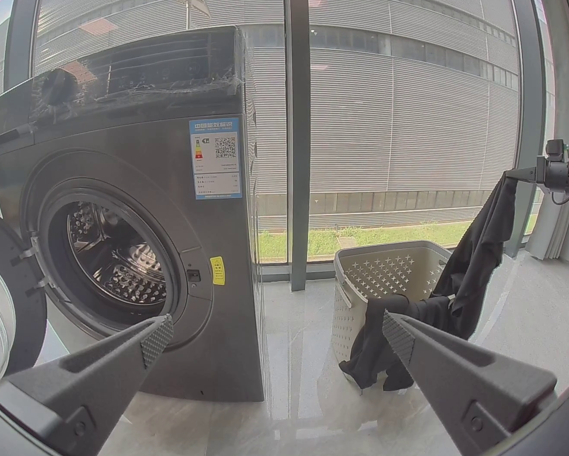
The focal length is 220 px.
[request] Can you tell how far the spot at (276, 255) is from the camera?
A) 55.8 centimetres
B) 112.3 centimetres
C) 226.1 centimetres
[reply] B
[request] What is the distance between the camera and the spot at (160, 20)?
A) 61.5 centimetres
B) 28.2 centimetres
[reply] A
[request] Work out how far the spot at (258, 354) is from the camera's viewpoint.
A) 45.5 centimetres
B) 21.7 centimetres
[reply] A
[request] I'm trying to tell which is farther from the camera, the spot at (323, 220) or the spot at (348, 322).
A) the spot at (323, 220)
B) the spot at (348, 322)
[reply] A
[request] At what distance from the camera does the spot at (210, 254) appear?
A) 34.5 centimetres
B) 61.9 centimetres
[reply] A
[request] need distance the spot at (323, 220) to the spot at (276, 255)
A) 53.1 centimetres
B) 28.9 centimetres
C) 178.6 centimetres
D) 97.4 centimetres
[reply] B
